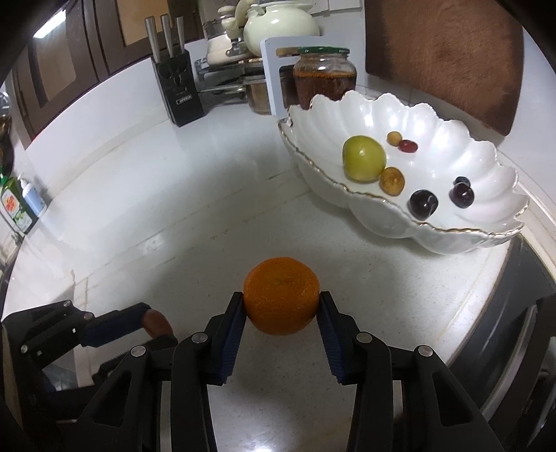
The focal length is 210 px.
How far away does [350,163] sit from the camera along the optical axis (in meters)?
0.195

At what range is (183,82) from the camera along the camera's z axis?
1.295 feet

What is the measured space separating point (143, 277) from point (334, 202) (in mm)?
193

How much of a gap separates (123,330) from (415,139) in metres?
0.399

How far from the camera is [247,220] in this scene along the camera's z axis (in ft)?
0.688

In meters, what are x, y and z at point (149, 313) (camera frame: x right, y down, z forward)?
(-0.088, 0.049, 0.117)

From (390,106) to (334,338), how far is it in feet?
1.100

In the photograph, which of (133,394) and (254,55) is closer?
(133,394)

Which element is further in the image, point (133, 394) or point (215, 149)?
point (215, 149)

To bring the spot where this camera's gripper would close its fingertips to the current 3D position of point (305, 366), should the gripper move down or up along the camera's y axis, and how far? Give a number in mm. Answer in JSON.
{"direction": "down", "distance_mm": 46}

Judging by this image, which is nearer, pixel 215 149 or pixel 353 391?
pixel 353 391

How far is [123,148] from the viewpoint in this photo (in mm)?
483

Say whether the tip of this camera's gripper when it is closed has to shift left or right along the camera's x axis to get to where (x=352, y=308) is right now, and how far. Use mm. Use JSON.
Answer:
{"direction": "right", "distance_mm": 50}

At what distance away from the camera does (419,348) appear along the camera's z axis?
65 millimetres

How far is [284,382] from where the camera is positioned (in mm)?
115

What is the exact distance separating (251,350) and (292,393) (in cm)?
4.1

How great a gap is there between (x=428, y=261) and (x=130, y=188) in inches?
16.95

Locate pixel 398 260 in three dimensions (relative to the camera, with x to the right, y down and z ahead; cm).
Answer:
(9.8, 1.8, 16.1)

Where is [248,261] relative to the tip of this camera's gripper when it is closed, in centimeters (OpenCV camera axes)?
(-2.9, -1.7, 4.9)

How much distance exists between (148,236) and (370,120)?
34.4 cm

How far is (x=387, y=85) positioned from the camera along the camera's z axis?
0.932 ft

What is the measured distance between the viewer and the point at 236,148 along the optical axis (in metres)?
0.318

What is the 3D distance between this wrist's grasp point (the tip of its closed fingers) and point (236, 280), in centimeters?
5.4

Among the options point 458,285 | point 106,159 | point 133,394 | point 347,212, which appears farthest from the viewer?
point 106,159

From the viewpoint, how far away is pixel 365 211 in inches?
5.14

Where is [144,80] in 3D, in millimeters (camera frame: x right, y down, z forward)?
(-446, -514, 443)

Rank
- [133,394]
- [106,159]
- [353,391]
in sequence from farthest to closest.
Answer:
[106,159] > [353,391] > [133,394]
